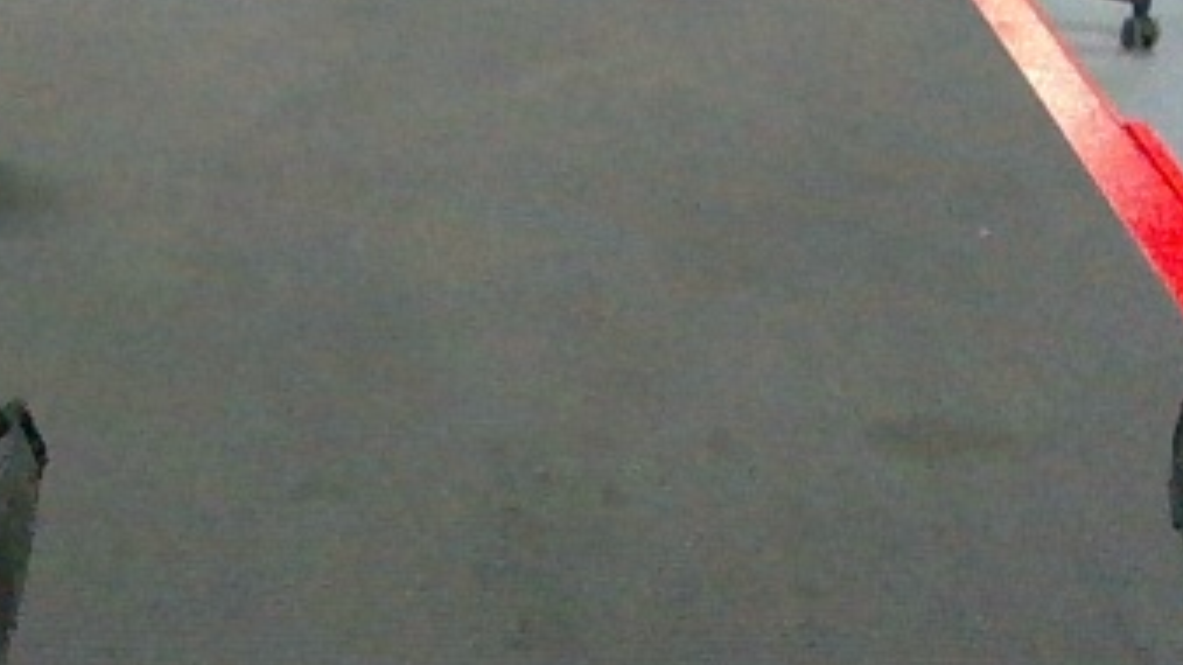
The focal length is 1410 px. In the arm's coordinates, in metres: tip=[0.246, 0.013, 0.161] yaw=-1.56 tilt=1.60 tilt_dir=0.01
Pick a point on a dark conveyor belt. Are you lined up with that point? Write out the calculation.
Dark conveyor belt: pixel (607, 379)
Where the gripper would land, going straight down: below the image
Offset right in the image ~ 0.031 m
Offset up in the image ~ 0.271 m
Image right, in the arm's axes = (cos(yaw), sin(yaw)) = (cos(-1.56), sin(-1.56)) = (0.011, -1.000)
Image up, in the arm's axes = (-sin(yaw), cos(yaw)) = (1.000, 0.011)
Move = offset right * image right + offset up * image up = 0.031 * (0.011, -1.000) + 0.271 * (1.000, 0.011) = (0.271, -0.028) m
New position = tip + move = (0.246, 0.013) + (0.271, -0.028) = (0.517, -0.015) m
Length of the move = sqrt(0.271**2 + (-0.028)**2) = 0.272 m
Lined up (within 0.02 m)? 0.272 >= 0.02, so no
